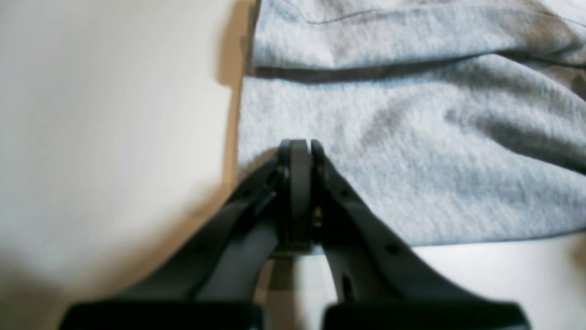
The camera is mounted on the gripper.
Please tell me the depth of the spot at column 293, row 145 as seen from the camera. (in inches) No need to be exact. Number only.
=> 4
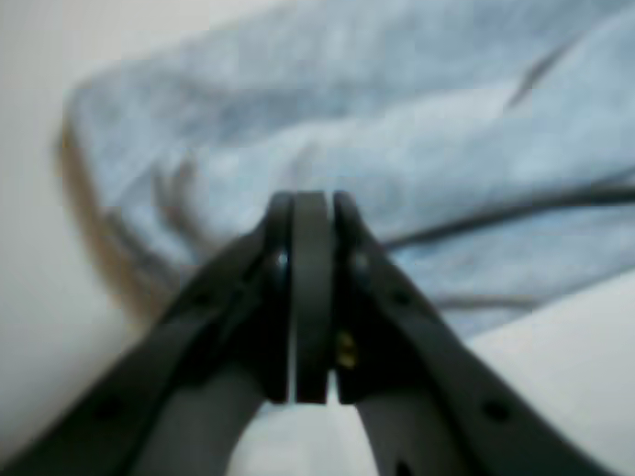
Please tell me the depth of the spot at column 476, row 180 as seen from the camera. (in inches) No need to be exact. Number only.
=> 6
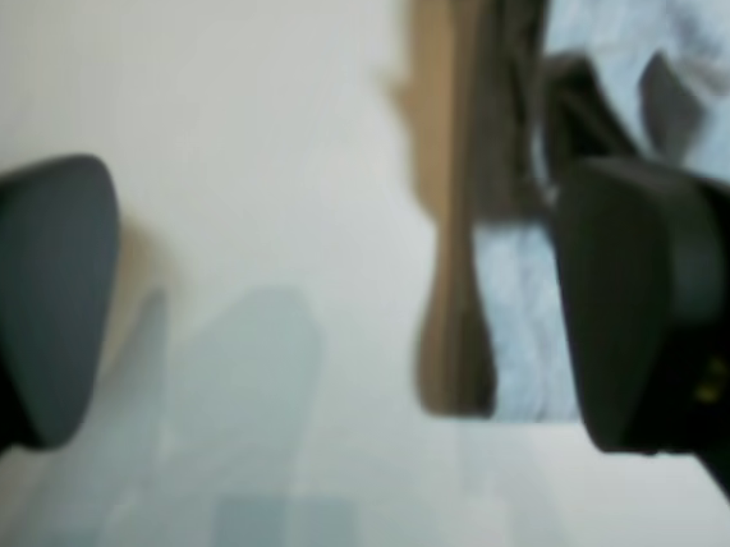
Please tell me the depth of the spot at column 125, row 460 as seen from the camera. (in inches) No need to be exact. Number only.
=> 7
